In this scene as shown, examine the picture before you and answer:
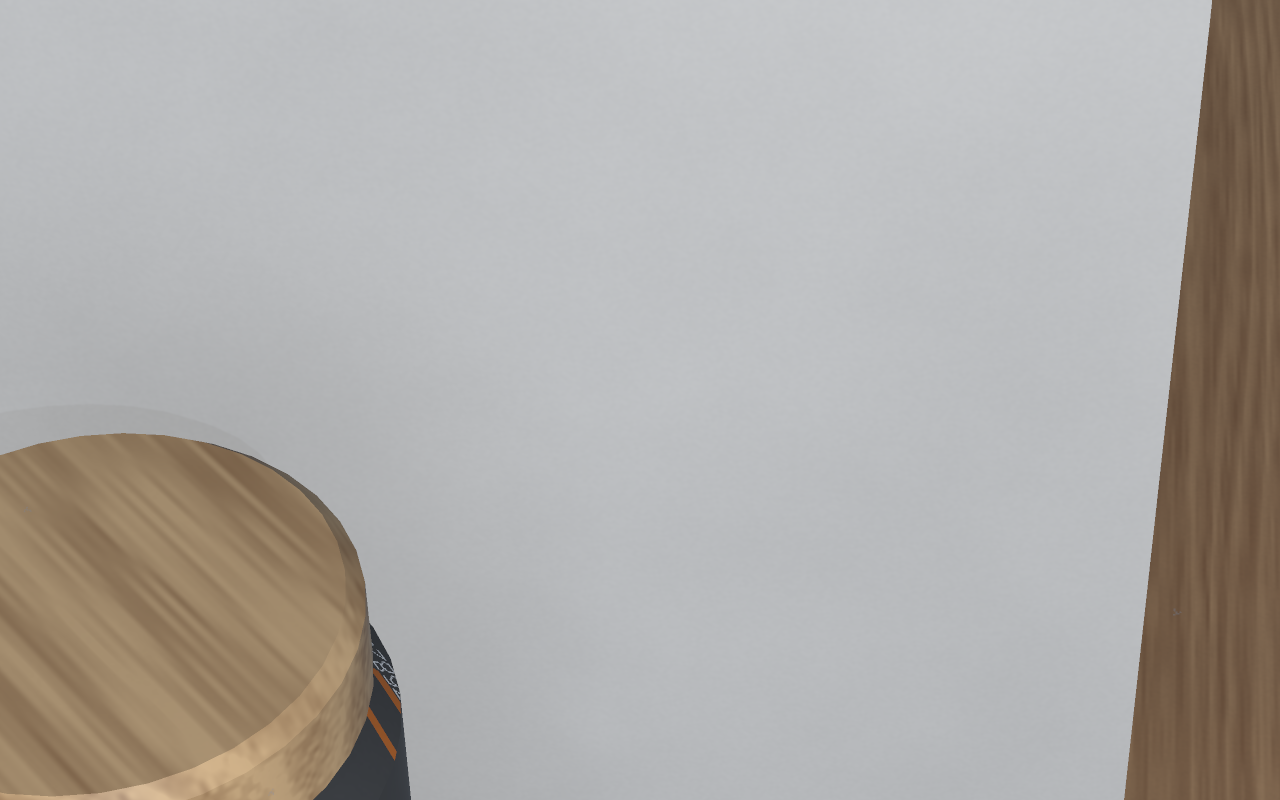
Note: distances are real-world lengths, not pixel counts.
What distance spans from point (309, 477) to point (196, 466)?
4.2 centimetres

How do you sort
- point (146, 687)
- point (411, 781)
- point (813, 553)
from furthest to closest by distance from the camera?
point (411, 781) > point (813, 553) > point (146, 687)

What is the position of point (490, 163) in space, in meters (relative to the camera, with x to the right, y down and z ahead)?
(-0.017, -0.027, 0.377)

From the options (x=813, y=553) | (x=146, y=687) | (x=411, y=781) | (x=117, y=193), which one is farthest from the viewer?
(x=411, y=781)

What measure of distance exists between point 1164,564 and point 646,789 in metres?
0.13

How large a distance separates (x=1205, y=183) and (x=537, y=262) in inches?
10.01

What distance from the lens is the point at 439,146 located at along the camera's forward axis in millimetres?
376

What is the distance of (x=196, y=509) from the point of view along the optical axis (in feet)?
1.20

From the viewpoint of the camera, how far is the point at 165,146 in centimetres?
38.0

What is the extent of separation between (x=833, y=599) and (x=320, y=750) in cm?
9.3

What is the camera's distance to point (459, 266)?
38.8 cm

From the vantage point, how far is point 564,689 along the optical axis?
17.07 inches

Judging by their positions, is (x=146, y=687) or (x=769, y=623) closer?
(x=146, y=687)

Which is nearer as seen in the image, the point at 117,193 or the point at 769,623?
the point at 117,193

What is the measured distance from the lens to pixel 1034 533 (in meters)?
0.41

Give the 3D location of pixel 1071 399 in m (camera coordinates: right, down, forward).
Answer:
(0.051, 0.000, 0.393)

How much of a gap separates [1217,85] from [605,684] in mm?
252

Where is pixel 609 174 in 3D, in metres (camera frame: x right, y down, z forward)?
(-0.003, -0.026, 0.377)

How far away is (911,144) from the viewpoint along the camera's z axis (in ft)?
1.21

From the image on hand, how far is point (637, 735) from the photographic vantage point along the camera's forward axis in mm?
438

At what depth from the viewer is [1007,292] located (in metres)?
0.38

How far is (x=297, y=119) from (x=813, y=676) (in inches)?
4.16
